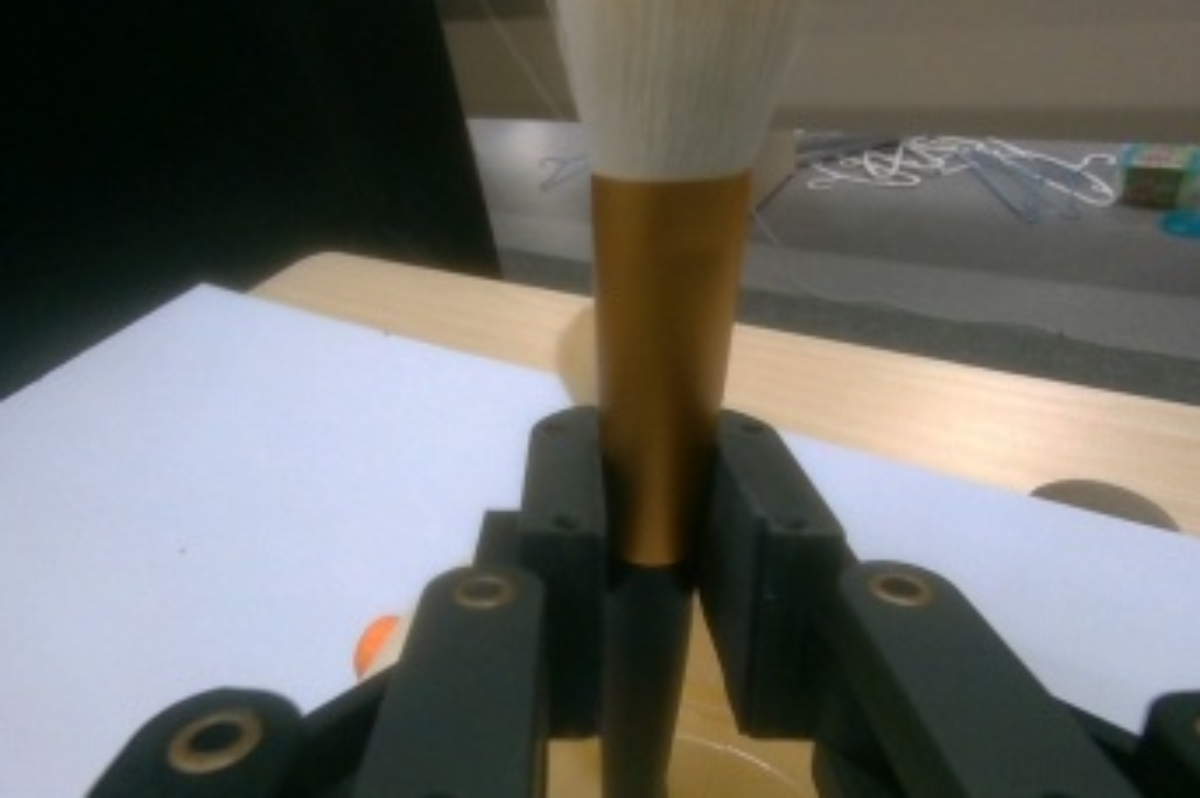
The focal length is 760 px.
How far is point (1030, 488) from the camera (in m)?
0.29
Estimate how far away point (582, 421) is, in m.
0.11
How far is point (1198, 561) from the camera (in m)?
0.23
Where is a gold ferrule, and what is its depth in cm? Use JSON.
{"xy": [666, 222], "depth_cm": 7.8}
